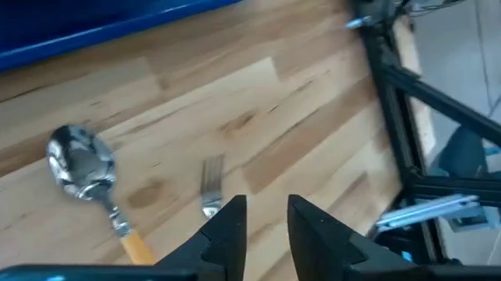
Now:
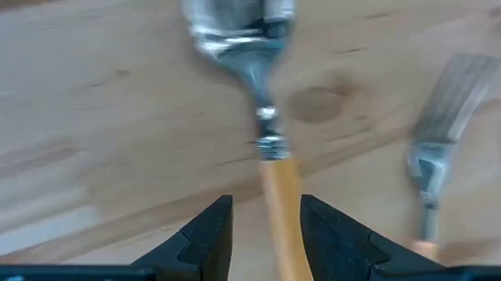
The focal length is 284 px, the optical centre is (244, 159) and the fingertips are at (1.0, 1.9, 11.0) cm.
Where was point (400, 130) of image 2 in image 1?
[193, 194]
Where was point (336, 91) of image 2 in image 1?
[153, 186]
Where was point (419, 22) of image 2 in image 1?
[186, 142]
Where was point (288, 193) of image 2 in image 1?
[138, 249]
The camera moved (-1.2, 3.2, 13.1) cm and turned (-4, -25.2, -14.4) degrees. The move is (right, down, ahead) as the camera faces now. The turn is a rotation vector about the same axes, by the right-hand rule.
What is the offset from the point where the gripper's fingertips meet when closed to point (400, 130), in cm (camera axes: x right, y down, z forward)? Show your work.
Same point in image 1: (193, 194)
Lens distortion: small
Without the rotation = (193, 194) rotated by (4, 25.2, 14.4) degrees = (314, 176)
Parallax in x = 314 − 400 = -86 px
Pixels from centre = 314 − 244 = 70 px
Depth = (focal length × move right − pixels from centre × move ahead) ÷ parallax = (284 × (-1.2) − 70 × 13.1) ÷ (-86) = (-340.8 − 917) ÷ (-86) = -1257.8 ÷ (-86) = 14.6 cm
Right of the camera = (x − centre x) × depth ÷ focal length = (400 − 244) × 14.6 ÷ 284 = 8.0 cm
Down from the camera = (y − centre y) × depth ÷ focal length = (130 − 159) × 14.6 ÷ 284 = -1.5 cm
Offset = (right, down, depth) − fingertips = (8.0, -1.5, 14.6) − (1.0, 1.9, 11.0) = (7.0, -3.4, 3.6) cm
Between the fingers? no
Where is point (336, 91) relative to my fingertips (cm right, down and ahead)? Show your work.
Same point in image 1: (153, 186)
Lens distortion: small
Without the rotation = (153, 186) rotated by (4, 25.2, 14.4) degrees = (279, 158)
Parallax in y = 158 − 91 = 67 px
Pixels from centre = 158 − 159 = -1 px
Depth = (focal length × move down − pixels from centre × move ahead) ÷ parallax = (284 × 3.2 − (-1) × 13.1) ÷ 67 = (908.8 − (-13.1)) ÷ 67 = 921.9 ÷ 67 = 13.8 cm
Right of the camera = (x − centre x) × depth ÷ focal length = (336 − 244) × 13.8 ÷ 284 = 4.5 cm
Down from the camera = (y − centre y) × depth ÷ focal length = (91 − 159) × 13.8 ÷ 284 = -3.3 cm
Offset = (right, down, depth) − fingertips = (4.5, -3.3, 13.8) − (1.0, 1.9, 11.0) = (3.5, -5.2, 2.8) cm
Between the fingers? no
